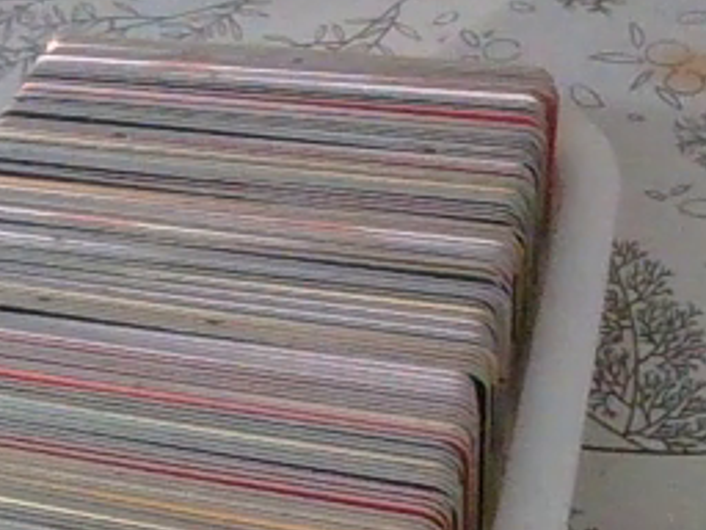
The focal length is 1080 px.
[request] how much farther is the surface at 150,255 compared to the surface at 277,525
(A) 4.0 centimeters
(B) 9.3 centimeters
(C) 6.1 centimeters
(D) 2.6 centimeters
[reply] (D)
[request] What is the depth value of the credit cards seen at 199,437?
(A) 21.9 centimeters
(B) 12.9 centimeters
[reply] (B)
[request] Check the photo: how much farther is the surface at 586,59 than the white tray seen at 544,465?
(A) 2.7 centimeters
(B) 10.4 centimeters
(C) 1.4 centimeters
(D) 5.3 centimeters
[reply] (B)
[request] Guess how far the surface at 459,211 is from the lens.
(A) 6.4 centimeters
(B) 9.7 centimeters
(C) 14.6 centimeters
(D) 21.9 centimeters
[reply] (C)
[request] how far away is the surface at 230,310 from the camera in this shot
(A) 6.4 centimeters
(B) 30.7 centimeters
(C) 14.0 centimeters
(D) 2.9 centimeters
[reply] (C)
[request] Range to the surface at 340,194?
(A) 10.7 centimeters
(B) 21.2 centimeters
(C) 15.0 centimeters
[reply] (C)
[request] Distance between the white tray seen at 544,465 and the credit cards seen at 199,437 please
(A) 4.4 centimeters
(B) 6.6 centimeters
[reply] (A)
